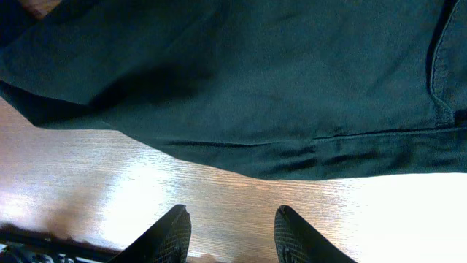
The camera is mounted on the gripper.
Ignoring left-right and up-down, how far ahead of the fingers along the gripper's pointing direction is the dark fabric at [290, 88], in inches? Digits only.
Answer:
4.4
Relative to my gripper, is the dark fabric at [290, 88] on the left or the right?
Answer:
right
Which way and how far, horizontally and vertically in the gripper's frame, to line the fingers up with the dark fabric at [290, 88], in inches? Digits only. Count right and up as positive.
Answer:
[1.8, 0.9]
